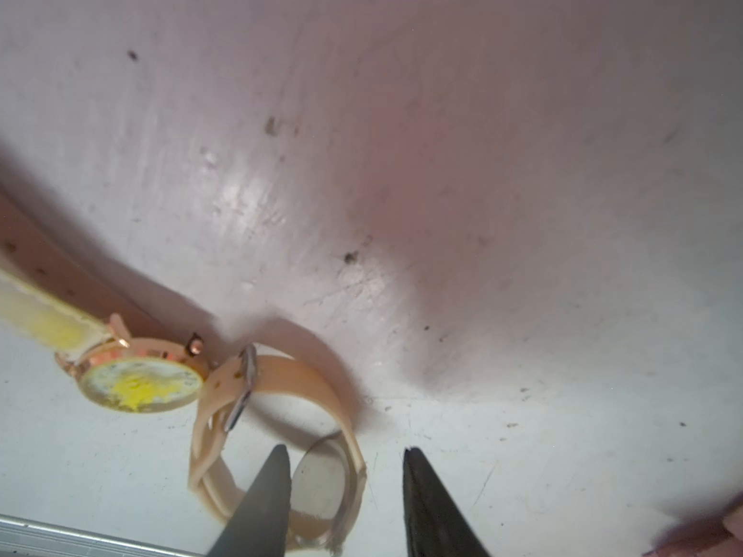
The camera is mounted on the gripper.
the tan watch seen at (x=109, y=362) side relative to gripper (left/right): left
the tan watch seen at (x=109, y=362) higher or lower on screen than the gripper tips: higher
